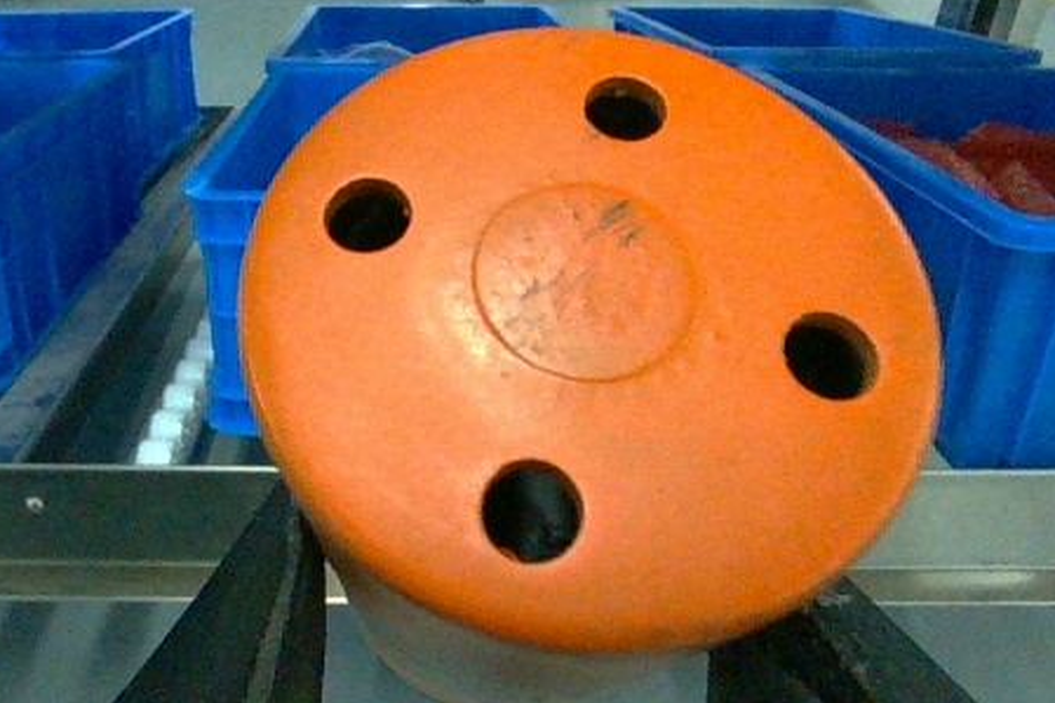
**Give me the depth of the orange cap near (x=588, y=330). Measure in centimetres.**
The orange cap near (x=588, y=330) is at a depth of 7 cm.

**Hey, how wide's the orange cap near (x=588, y=330) (centimetres)?**
Edge to edge, the orange cap near (x=588, y=330) spans 5 cm.

